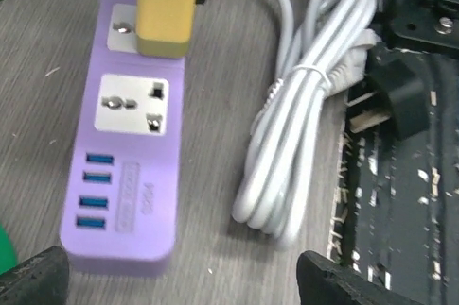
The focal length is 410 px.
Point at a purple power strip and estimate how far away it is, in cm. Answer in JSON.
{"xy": [120, 206], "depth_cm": 17.4}
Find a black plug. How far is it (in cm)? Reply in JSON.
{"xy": [388, 98], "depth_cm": 20.9}
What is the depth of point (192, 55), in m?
0.254
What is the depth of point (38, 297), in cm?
11.8
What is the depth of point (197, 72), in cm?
24.8
